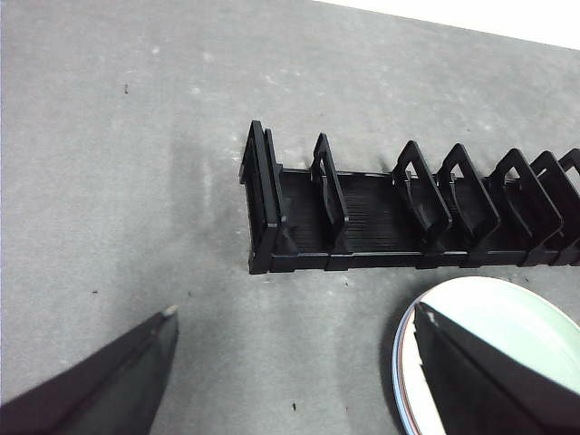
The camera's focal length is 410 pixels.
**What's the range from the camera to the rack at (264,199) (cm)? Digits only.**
33

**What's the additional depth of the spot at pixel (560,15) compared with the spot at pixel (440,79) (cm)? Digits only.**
14

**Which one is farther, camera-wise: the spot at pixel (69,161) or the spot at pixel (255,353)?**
spot at pixel (69,161)

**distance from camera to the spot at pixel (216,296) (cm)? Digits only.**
35

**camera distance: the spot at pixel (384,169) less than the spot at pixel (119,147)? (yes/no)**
No.

